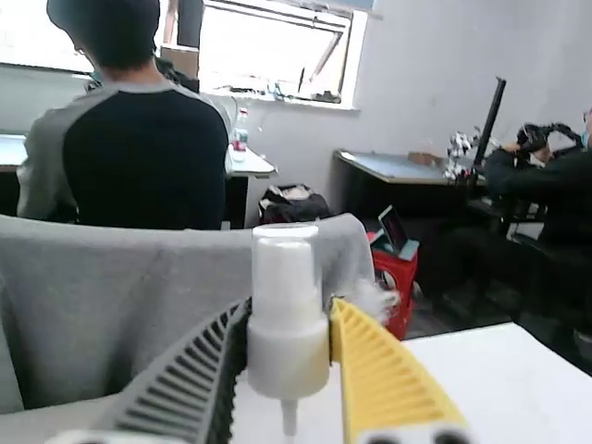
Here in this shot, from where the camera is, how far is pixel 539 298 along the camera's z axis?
149.9cm

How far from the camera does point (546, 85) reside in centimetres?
260.5

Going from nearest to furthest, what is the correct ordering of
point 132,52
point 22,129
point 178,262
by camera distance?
1. point 178,262
2. point 132,52
3. point 22,129

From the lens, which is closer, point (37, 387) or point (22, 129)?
point (37, 387)

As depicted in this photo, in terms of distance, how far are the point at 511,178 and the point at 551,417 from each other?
1.209 m

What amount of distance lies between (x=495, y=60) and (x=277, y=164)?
1434 millimetres

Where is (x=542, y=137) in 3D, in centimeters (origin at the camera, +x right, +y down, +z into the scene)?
(94.0, -33.0, 160.6)

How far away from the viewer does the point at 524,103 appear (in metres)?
2.618

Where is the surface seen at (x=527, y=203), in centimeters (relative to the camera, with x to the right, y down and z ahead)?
(89.7, -7.6, 163.1)

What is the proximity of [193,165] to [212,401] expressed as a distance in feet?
2.527

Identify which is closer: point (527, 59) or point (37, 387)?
point (37, 387)

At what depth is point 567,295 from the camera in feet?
4.627

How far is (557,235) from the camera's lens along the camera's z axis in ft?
4.812

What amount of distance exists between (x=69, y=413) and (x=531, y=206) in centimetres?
173.0

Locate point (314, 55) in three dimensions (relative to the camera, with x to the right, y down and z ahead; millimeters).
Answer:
(97, -914, 2272)

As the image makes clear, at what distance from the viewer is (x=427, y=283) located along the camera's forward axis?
6.234 feet

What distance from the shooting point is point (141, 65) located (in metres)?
0.772

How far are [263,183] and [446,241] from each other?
1.033 m

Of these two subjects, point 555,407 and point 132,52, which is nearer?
point 555,407

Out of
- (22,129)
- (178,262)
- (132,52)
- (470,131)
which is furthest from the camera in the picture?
(470,131)

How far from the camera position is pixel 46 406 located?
49.2cm

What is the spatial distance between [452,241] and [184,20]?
1.530 m

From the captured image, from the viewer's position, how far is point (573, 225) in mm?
1416
